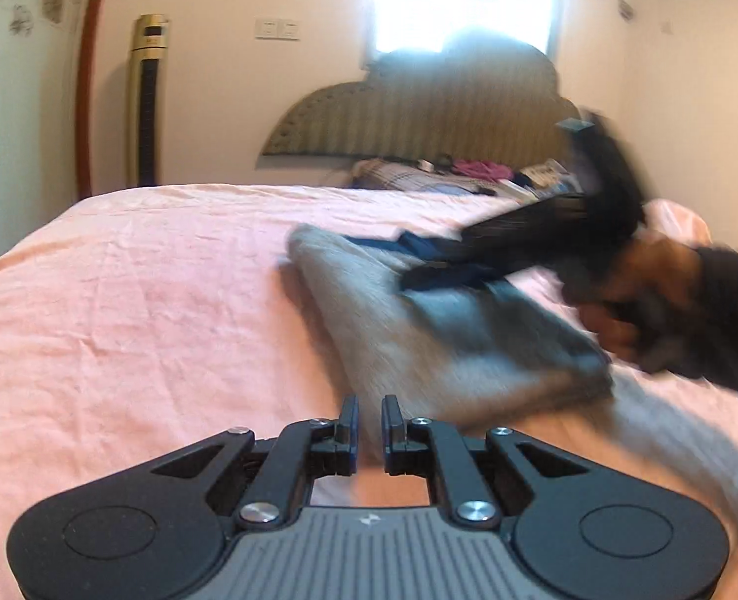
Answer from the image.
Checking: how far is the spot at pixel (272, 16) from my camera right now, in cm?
107.7
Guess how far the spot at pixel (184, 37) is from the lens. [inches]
38.8
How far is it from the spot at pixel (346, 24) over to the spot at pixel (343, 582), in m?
1.644
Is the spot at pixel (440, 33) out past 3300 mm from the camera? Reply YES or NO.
NO
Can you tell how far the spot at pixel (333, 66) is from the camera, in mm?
1268
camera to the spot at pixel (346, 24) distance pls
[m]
1.196
